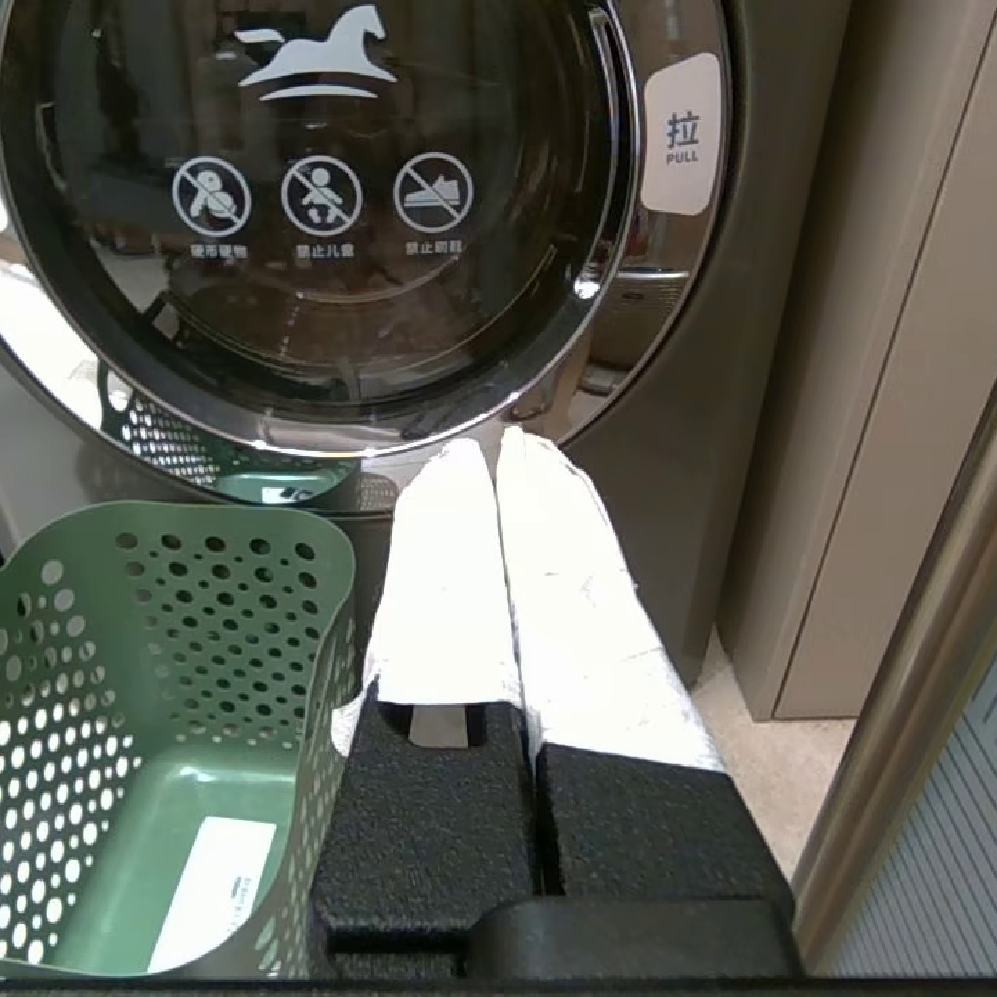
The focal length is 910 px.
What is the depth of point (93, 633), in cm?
79.2
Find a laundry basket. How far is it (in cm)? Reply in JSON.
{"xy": [74, 828], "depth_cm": 78.1}
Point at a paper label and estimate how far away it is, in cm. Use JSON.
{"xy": [683, 92], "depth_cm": 55.8}
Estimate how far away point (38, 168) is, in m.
0.589
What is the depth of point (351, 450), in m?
0.704
